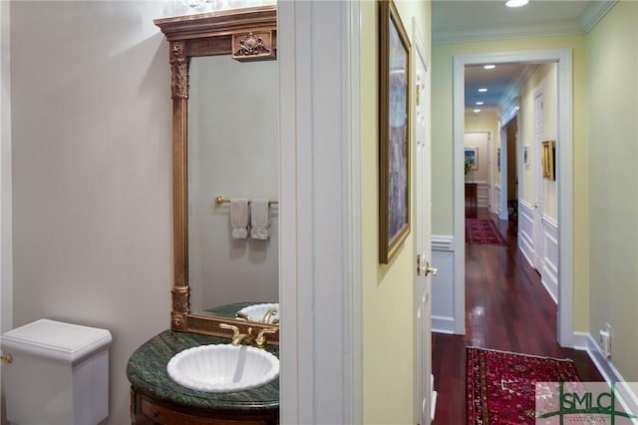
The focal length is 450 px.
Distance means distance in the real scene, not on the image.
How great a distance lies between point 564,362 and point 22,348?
325 centimetres

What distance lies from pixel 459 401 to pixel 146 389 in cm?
197

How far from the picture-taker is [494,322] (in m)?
4.01

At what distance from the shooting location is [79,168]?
2.00 meters

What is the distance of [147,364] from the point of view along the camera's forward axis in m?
1.56

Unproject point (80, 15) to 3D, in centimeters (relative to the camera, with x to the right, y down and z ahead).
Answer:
(-104, -86, 196)

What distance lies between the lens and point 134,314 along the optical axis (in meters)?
1.97

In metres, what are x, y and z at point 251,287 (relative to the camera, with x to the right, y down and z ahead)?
(-0.28, 0.31, 1.85)

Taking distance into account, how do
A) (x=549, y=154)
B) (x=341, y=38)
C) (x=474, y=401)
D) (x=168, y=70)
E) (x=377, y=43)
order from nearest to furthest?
1. (x=341, y=38)
2. (x=377, y=43)
3. (x=168, y=70)
4. (x=474, y=401)
5. (x=549, y=154)

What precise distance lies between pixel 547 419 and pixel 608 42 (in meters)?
2.29

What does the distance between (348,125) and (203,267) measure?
1.34m

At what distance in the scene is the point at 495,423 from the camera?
242cm

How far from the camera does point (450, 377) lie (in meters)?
3.01

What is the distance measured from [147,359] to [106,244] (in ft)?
2.07

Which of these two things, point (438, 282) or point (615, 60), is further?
point (438, 282)

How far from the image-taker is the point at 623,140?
101 inches

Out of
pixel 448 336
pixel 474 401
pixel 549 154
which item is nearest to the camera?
pixel 474 401

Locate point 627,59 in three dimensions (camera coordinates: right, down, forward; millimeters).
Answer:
(1686, -836, 2469)

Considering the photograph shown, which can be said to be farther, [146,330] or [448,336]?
[448,336]

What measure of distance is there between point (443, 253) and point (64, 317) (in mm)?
2790

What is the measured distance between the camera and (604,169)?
2939 millimetres

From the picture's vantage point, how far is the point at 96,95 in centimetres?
195
